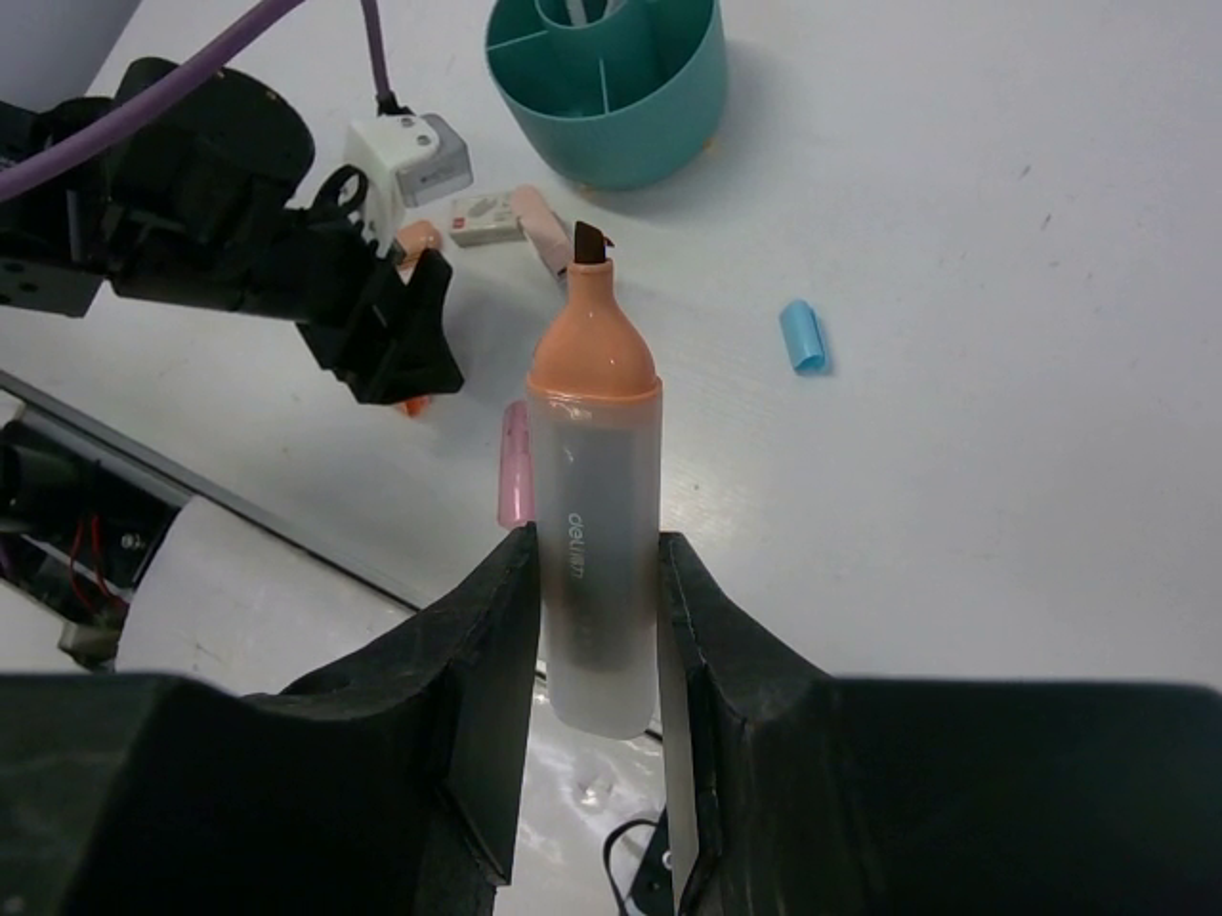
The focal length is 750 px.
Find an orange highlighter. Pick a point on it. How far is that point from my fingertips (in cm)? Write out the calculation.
Where the fingertips would meet: at (598, 548), depth ≈ 14.9 cm
Orange highlighter: at (592, 382), depth ≈ 11.9 cm
Forward = object depth - fingertip depth = 11.9 - 14.9 = -3.0 cm
Right of the fingertips ≈ 0.0 cm
Down from the fingertips ≈ -3.0 cm
Distance = √(forward² + right² + down²) = √((-3.0)² + 0.0² + (-3.0)²) = 4.2 cm
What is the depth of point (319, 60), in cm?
63.4
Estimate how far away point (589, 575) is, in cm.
13.6
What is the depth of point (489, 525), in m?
0.492
